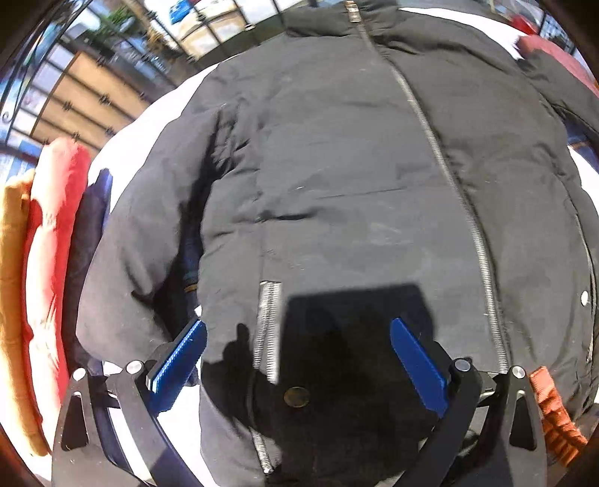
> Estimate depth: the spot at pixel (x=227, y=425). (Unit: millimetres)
140 mm.
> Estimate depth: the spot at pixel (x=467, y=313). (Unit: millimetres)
123 mm.
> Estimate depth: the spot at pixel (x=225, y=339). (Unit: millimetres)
168 mm.
